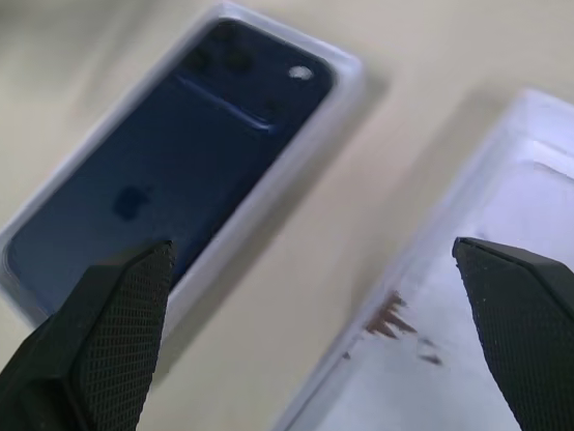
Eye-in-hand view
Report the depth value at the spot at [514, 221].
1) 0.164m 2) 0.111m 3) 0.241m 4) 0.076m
1
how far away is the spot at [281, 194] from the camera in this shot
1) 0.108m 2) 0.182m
2
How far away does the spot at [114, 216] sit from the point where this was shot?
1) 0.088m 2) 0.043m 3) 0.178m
3
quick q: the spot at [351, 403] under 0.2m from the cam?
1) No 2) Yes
2
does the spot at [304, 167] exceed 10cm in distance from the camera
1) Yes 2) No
1
